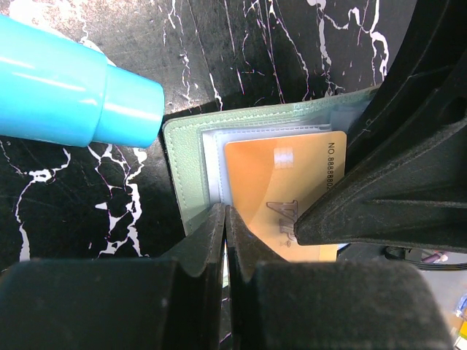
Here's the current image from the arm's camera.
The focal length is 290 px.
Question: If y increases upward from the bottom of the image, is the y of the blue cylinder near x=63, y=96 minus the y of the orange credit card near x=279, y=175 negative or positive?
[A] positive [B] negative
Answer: A

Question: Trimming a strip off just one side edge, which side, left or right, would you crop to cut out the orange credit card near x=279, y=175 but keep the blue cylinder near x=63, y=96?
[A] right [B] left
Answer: A

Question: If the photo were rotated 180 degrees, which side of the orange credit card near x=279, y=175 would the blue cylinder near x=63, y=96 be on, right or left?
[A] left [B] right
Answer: B

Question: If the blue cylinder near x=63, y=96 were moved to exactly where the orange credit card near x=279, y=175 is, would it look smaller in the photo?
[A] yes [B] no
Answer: A

